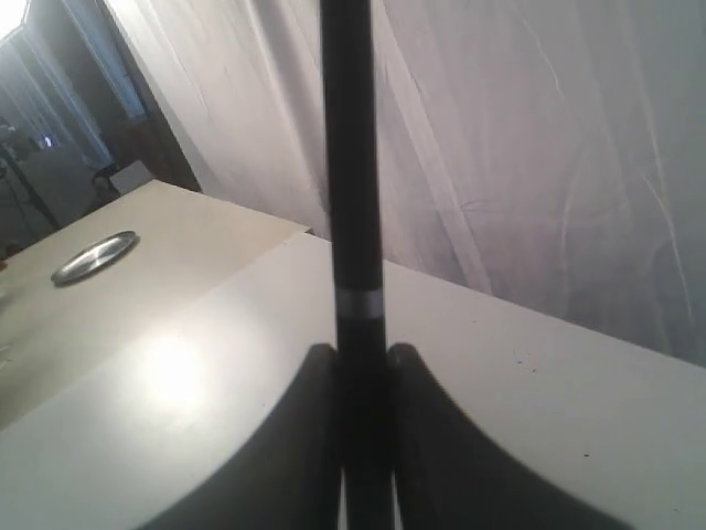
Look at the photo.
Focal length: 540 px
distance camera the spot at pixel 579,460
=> 46.6 cm
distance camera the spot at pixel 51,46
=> 311.9 cm
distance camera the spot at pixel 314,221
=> 145.7 cm
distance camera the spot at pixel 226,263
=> 118.2 cm
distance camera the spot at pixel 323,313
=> 83.9 cm
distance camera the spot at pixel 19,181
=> 266.9 cm
